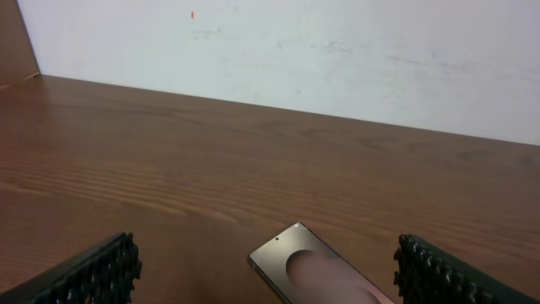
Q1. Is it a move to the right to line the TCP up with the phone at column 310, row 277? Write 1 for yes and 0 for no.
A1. 1

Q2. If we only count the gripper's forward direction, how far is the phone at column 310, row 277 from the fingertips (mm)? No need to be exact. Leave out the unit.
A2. 110

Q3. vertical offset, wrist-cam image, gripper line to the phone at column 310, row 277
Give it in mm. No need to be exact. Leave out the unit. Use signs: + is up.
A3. -148

